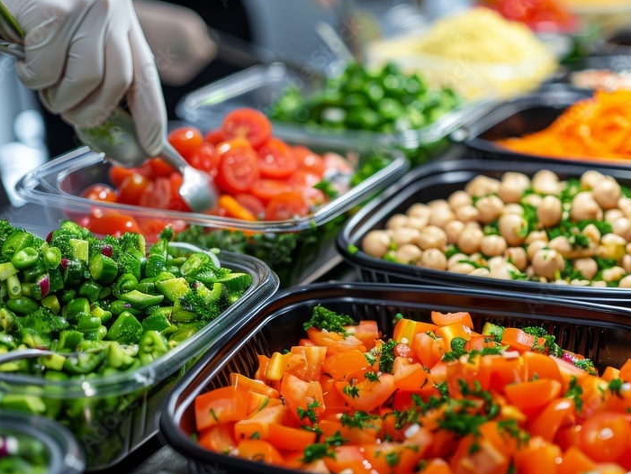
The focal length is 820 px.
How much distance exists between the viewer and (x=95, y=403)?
1283 millimetres

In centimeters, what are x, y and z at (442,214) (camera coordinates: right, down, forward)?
(32, -6, 203)

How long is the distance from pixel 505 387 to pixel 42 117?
9.92 ft

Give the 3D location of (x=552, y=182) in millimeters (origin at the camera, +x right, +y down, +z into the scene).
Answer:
(631, -145, 2144)

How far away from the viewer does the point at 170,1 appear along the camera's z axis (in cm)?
346

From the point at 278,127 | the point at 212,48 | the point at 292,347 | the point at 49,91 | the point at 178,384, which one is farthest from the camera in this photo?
the point at 212,48

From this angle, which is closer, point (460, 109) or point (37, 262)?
point (37, 262)

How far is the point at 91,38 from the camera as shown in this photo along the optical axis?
5.97ft

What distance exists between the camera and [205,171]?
214 cm

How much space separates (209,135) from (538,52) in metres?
1.74

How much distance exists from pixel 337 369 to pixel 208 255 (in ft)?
1.33

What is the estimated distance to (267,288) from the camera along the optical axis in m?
1.62

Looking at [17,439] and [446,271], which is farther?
[446,271]

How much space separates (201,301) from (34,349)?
1.00 feet

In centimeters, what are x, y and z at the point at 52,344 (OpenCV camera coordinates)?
(-45, 18, 142)

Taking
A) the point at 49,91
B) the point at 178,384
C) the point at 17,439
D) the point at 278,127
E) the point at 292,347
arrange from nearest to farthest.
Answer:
the point at 17,439
the point at 178,384
the point at 292,347
the point at 49,91
the point at 278,127

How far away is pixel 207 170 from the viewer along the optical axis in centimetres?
215

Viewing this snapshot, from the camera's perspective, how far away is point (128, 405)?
1328mm

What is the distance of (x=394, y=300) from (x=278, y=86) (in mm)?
1724

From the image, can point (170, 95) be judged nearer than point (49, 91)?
No

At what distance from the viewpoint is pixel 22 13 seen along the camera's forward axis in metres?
1.83

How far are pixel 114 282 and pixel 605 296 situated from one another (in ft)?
3.14

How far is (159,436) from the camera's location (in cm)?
145
